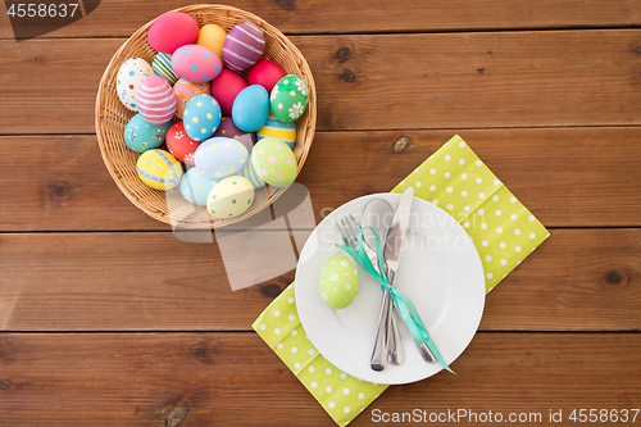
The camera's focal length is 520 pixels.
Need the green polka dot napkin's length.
My estimate is 34.5 cm.
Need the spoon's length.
My estimate is 18.8 cm.
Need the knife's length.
My estimate is 21.3 cm.
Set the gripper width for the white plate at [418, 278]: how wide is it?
Looks like 22.0 cm.
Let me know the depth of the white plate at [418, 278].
61.0 cm.
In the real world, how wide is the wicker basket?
My estimate is 25.8 cm.
